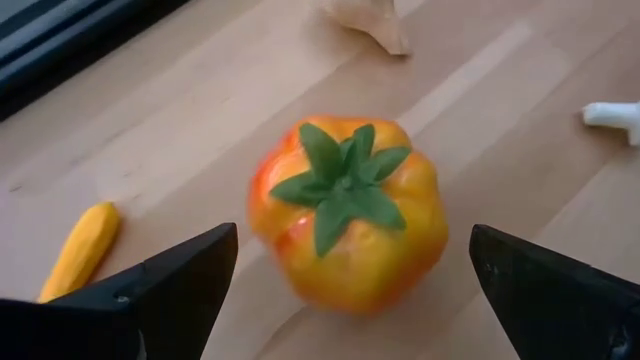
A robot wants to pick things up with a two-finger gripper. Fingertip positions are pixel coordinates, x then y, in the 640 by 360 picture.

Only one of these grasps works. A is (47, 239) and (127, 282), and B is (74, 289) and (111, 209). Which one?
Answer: A

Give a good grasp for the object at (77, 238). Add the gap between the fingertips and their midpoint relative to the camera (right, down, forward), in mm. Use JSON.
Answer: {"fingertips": [[61, 238], [128, 259]], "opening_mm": 37, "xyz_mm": [-114, 33, 160]}

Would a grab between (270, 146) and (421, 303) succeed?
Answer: Yes

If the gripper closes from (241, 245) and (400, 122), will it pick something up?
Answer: Yes

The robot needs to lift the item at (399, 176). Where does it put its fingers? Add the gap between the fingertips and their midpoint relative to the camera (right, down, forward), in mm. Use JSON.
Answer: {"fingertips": [[251, 167], [450, 259]], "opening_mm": 90, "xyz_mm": [10, 12, 134]}

